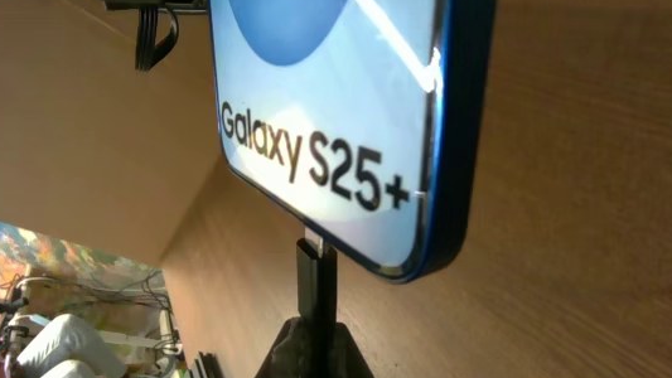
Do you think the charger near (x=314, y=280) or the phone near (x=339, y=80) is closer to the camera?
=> phone
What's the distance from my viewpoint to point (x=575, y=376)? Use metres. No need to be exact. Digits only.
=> 0.28
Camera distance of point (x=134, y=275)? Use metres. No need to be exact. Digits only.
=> 2.50
